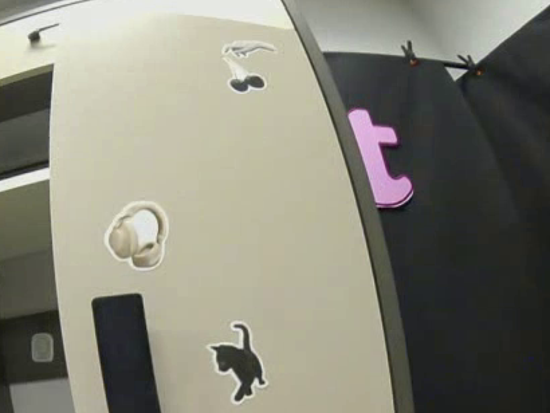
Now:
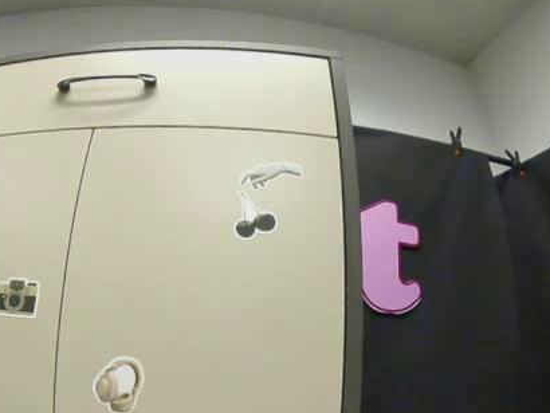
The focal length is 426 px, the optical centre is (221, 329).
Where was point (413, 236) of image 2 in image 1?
[391, 136]
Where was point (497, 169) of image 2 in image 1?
[455, 73]
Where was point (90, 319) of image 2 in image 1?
[107, 205]
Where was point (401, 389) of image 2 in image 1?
[419, 280]
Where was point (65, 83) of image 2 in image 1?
[35, 34]
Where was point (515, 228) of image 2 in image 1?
[486, 119]
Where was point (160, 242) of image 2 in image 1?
[159, 126]
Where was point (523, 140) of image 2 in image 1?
[471, 46]
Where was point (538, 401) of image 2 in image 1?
out of view
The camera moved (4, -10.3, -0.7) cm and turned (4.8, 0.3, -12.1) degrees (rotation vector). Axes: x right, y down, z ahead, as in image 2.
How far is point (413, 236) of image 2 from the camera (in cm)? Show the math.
In image 1: (391, 136)
Lens distortion: too large to triangulate
Depth by eye: about 89.6 cm
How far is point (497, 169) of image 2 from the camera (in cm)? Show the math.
In image 1: (455, 73)
Lens distortion: too large to triangulate
Depth by eye: about 98.6 cm
